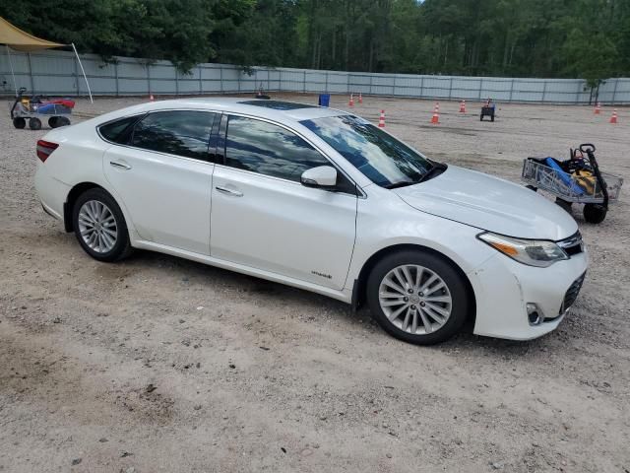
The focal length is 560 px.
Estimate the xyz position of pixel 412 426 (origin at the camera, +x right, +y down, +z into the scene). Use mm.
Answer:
(549, 1063, 3133)

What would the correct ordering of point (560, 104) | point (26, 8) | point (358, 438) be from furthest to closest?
point (560, 104)
point (26, 8)
point (358, 438)

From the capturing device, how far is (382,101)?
47406 millimetres

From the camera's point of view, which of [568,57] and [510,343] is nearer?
[510,343]

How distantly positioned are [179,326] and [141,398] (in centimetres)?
93

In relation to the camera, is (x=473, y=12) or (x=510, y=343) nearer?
(x=510, y=343)

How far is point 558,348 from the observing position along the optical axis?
161 inches

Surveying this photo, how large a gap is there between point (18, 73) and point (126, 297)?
28396 millimetres

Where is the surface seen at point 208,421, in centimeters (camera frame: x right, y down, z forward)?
(-59, 102, 310)

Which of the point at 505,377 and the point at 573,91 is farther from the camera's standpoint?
the point at 573,91

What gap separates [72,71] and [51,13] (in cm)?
323

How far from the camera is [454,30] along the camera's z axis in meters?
76.9

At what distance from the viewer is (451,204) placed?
13.1ft

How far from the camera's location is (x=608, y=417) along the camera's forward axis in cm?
327

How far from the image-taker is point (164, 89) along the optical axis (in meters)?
38.2

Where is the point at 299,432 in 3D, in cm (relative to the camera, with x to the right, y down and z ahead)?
(-8, 106, 304)

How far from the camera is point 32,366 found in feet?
11.7

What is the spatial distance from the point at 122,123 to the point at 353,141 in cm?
216

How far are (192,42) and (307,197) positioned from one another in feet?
120

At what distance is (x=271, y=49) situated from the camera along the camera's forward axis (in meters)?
47.4

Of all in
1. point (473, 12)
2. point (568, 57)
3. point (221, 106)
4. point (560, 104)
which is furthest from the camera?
point (473, 12)

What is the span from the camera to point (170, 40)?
3744cm

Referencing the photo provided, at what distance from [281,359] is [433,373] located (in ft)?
3.33
